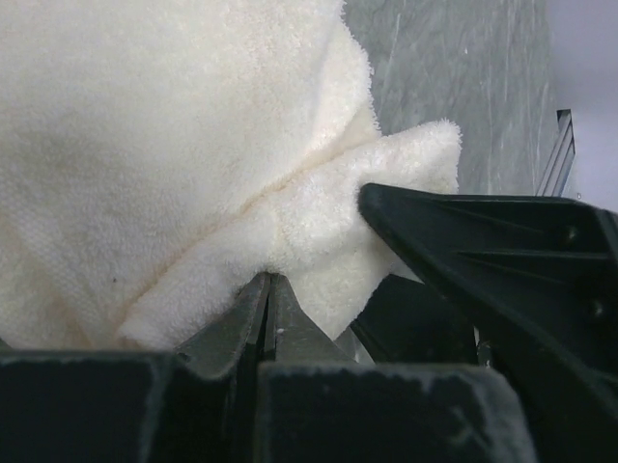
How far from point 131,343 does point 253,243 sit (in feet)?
0.15

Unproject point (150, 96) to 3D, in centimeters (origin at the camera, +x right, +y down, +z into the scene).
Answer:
(-4.3, -3.7, 11.1)

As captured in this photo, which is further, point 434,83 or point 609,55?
point 609,55

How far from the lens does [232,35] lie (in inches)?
4.97

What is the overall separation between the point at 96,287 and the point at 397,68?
201mm

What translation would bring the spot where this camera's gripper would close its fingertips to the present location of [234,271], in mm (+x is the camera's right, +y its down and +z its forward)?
(-9, -6, -25)

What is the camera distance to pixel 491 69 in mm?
356

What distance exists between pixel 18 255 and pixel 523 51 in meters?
0.47

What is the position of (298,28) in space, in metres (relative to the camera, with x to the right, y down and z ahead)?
(-0.004, -0.069, 0.141)

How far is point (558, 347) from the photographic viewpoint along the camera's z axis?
0.12 meters

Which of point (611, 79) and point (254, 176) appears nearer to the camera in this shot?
point (254, 176)

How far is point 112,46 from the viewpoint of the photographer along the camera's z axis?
0.335 ft

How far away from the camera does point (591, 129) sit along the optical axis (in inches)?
23.83

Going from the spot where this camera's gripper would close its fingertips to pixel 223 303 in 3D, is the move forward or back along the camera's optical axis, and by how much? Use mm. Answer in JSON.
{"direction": "back", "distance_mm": 30}

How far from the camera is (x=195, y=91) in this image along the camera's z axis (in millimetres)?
121

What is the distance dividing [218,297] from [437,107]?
0.723 feet

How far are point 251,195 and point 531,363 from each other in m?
0.10

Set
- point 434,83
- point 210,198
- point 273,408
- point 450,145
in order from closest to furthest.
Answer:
1. point 273,408
2. point 210,198
3. point 450,145
4. point 434,83

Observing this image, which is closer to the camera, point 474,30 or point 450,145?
point 450,145

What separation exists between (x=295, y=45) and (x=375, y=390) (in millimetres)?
131

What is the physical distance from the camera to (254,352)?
0.262 ft

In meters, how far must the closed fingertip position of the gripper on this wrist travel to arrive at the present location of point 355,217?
0.04

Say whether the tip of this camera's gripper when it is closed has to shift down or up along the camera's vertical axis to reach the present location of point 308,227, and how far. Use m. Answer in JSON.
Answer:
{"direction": "up", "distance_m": 0.020}

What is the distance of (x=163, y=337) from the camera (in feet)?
0.34

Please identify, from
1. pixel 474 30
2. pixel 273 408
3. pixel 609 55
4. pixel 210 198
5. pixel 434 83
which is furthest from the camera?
pixel 609 55

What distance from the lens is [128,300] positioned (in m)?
0.11

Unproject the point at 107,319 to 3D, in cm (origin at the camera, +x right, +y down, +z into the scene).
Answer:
(-5.1, 2.2, 10.2)
